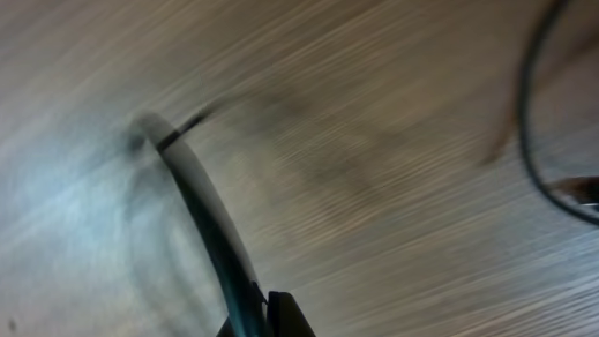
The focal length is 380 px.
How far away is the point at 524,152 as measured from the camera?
0.932ft

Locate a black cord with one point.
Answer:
[206,215]

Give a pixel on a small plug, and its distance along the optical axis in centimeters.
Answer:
(593,191), 28.5 centimeters

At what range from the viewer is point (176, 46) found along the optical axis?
28.9 cm

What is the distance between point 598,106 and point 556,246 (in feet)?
0.342

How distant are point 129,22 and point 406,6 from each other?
211 millimetres

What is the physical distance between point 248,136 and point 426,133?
13.5 centimetres

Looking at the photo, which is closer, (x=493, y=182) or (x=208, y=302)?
(x=493, y=182)

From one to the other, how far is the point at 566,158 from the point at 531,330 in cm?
13.9

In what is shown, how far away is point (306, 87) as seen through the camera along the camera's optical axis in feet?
0.942

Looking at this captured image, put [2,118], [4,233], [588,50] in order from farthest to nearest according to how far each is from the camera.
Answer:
[4,233] > [2,118] > [588,50]

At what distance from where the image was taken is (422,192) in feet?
0.969

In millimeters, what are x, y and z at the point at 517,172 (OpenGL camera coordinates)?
(160, -3, -287)

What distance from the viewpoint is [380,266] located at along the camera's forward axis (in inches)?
12.20

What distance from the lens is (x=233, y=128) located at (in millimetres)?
298

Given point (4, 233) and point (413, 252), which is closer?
point (413, 252)

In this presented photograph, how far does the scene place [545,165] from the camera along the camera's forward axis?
0.285m

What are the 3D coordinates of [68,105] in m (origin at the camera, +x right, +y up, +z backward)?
(-0.198, 0.054, -0.306)

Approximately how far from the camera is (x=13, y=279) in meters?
0.345
